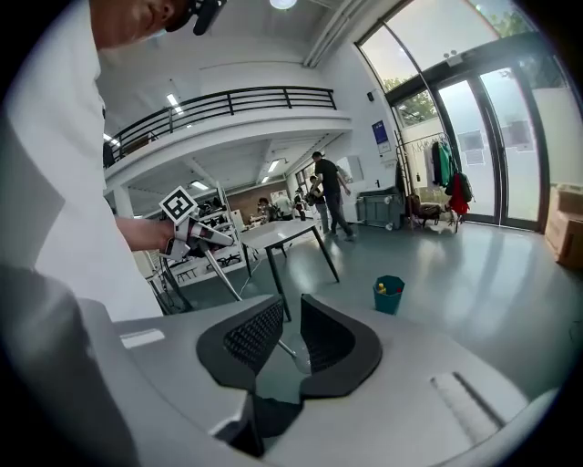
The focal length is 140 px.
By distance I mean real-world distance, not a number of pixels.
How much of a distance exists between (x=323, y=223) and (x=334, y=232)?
0.59 meters

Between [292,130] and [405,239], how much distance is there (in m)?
2.75

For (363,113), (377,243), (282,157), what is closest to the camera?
(377,243)

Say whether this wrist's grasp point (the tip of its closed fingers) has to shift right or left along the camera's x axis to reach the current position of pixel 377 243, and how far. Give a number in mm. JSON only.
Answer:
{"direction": "right", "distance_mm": 1322}

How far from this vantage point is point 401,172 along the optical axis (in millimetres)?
2096

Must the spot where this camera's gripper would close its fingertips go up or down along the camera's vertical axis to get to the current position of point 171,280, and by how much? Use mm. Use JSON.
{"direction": "down", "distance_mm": 591}

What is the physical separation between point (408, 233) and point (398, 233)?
178mm

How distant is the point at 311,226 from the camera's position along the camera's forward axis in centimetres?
123.5

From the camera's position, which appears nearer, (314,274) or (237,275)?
(314,274)

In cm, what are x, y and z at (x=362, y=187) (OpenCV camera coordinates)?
(166.6, -101.0, 304.2)

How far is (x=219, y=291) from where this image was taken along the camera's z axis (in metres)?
1.89

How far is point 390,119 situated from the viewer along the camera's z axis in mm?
1891

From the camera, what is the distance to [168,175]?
8.726 feet

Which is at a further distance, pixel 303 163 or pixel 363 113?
pixel 303 163

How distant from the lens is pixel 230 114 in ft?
6.87

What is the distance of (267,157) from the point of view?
380.4cm

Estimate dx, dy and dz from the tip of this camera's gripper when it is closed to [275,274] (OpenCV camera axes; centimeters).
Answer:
(-13.1, 30.6, 97.1)

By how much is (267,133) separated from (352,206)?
2.45 metres

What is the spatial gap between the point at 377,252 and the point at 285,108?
3.28 meters

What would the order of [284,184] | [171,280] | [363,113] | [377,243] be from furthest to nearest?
[284,184], [363,113], [377,243], [171,280]

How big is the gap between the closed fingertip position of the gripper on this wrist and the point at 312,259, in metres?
2.09

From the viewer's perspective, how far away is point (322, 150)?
4128 mm

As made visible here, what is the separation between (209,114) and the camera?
1.98m

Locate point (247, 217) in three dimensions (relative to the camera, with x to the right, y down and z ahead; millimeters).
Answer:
(-1596, -420, 4708)

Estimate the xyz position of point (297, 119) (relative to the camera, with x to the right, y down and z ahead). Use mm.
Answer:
(94, -2194, 2342)

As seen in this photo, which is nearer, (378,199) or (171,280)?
(171,280)

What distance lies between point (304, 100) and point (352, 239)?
3255mm
